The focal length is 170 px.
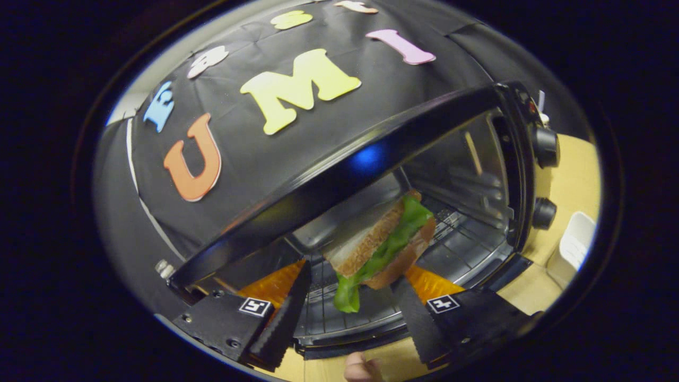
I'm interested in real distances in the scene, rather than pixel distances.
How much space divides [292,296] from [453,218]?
191 mm

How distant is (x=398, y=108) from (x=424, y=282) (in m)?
0.544

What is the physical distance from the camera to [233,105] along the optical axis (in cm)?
41.2

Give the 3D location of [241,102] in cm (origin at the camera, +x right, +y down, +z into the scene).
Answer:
(-33.4, -34.9, 41.4)

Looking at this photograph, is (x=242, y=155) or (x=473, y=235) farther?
(x=242, y=155)

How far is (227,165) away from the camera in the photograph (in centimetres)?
46.0

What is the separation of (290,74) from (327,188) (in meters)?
0.594

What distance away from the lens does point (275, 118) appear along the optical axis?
0.449 meters

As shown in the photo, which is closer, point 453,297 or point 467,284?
point 453,297

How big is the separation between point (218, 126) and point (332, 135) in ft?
1.324

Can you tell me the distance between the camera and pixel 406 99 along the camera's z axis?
1.468 ft

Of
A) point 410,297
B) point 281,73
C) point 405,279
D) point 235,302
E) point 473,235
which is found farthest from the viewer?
point 281,73

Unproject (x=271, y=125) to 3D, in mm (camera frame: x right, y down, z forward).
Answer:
(-212, -241, 453)

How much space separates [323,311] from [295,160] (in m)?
0.443

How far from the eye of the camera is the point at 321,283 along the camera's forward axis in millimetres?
203

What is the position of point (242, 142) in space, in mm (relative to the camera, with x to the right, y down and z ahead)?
(-313, -186, 451)

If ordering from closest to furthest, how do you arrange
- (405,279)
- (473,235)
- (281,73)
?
(405,279) < (473,235) < (281,73)

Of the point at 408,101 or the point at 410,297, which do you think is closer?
the point at 410,297

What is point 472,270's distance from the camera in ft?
0.354

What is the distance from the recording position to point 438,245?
16.9 cm

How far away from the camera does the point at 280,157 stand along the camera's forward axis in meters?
0.480

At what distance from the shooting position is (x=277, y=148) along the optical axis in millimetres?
471

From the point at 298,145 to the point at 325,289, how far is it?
0.432m
